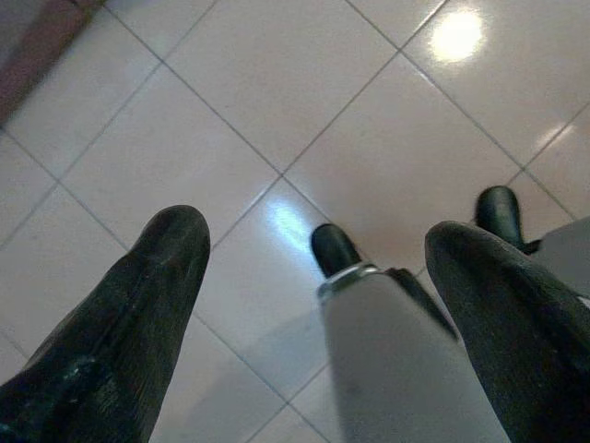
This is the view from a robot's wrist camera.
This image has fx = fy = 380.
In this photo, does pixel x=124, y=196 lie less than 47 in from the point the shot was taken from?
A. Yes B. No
A.
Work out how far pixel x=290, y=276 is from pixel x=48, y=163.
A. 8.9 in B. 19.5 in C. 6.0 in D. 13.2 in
B.
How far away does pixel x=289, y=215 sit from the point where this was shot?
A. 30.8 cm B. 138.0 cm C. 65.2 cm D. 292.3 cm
C.
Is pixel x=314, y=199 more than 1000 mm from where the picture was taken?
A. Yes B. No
B.
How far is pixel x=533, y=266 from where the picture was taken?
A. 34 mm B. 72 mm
B.
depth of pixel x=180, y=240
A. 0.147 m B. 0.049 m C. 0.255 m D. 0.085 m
D.
